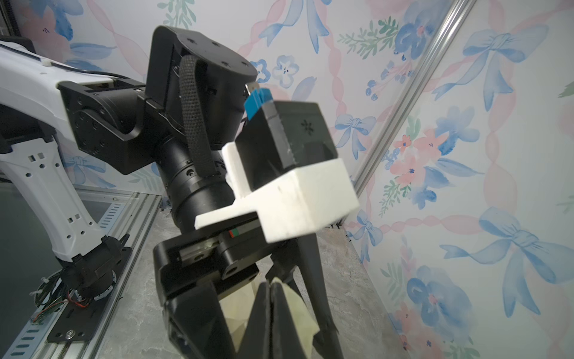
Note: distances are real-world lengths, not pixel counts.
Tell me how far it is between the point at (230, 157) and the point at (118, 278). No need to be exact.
~22 inches.
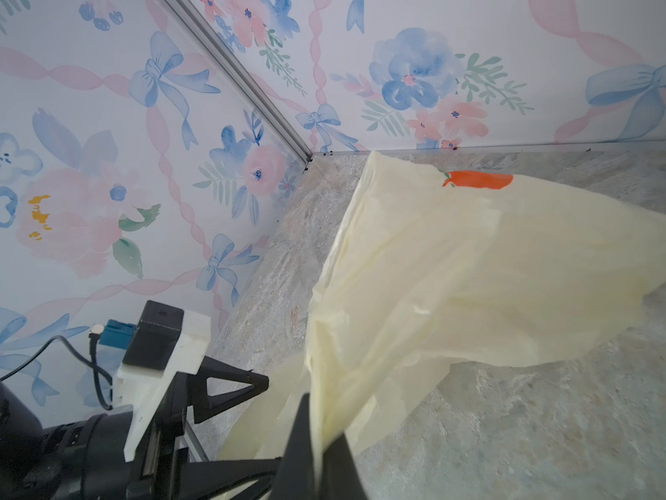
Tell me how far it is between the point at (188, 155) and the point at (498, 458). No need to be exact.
~29 inches.
